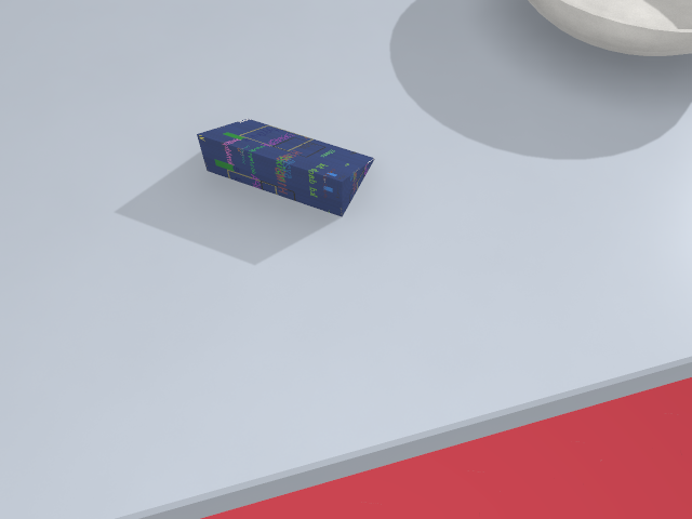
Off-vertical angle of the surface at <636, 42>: 34 degrees
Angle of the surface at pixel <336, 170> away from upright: 60 degrees
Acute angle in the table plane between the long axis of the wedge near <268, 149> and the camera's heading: 67 degrees
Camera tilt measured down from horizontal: 55 degrees
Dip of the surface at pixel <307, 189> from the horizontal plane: 90 degrees
